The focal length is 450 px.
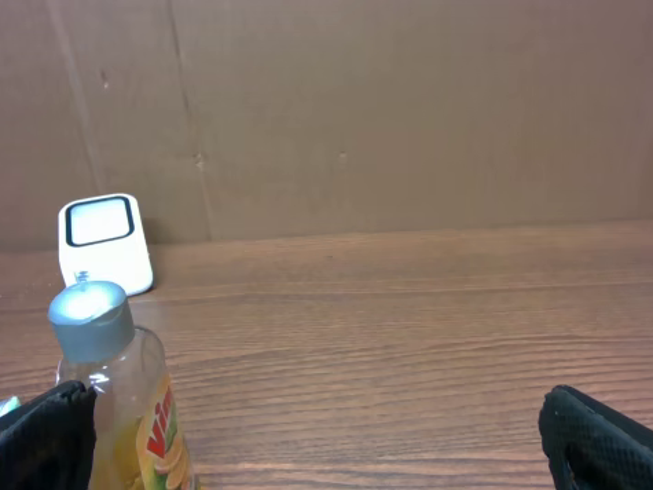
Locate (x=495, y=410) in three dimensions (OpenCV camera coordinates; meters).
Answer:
(0.125, 0.123, 0.329)

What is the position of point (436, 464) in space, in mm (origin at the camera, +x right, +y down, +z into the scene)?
(72, 144, 291)

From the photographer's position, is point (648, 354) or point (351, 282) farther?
point (351, 282)

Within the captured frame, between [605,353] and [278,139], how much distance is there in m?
0.430

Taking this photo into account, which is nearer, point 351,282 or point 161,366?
point 161,366

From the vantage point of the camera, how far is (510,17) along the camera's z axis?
0.516 meters

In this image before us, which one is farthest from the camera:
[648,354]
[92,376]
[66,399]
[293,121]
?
[293,121]

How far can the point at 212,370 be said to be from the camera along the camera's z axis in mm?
387

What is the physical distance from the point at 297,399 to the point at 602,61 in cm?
53.2

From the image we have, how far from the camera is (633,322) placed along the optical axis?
415 mm

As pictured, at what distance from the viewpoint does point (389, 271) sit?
530mm

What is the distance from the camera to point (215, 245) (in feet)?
2.069

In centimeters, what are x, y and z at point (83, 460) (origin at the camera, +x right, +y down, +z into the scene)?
(-5.0, 4.4, 9.1)

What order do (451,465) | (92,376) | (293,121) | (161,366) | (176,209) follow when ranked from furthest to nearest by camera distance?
(176,209)
(293,121)
(451,465)
(161,366)
(92,376)

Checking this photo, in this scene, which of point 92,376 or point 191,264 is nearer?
point 92,376

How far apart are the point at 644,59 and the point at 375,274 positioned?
1.376 ft

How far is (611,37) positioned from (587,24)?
0.115 feet

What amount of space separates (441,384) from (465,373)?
2.5cm

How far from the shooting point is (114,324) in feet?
0.624

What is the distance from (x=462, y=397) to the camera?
13.52 inches

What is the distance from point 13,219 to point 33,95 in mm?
188

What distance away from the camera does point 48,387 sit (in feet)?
1.244

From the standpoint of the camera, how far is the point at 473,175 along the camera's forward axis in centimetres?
60.0
